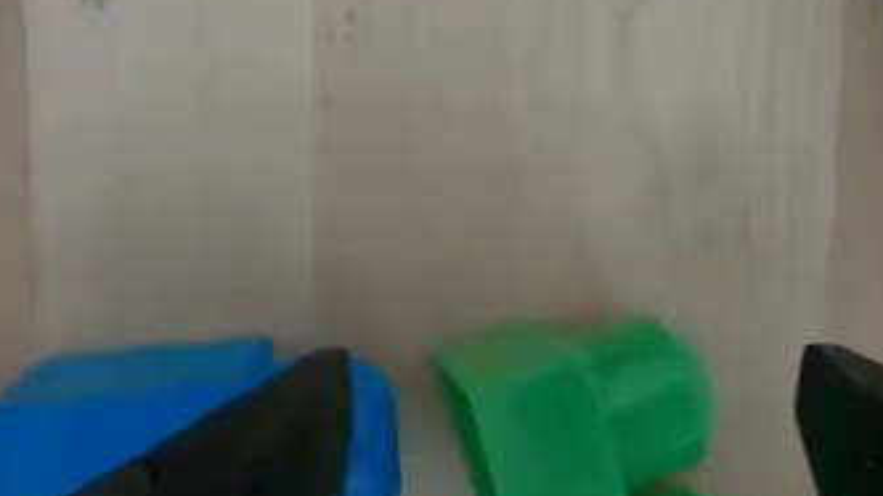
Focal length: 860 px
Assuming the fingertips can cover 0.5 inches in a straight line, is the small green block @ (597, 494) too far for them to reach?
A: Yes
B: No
A

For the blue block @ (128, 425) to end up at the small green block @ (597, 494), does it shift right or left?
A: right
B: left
A

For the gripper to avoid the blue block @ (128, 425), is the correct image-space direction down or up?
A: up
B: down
A

